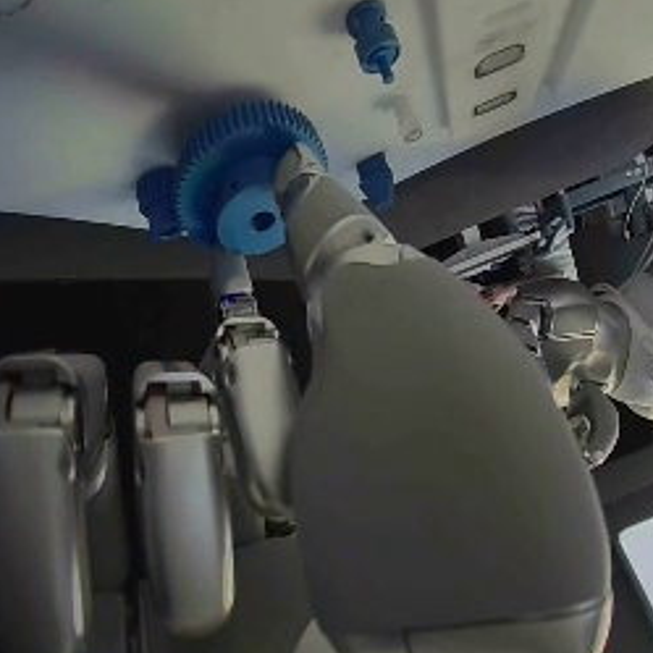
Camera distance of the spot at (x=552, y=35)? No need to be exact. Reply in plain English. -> Relative to the camera, the spot at (x=552, y=35) sits at a depth of 112 mm.
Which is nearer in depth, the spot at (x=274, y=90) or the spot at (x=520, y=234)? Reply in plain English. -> Of the spot at (x=520, y=234) and the spot at (x=274, y=90), the one nearer the lens is the spot at (x=274, y=90).
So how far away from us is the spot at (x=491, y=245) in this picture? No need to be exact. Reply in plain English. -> The camera is separated from the spot at (x=491, y=245) by 1435 mm.
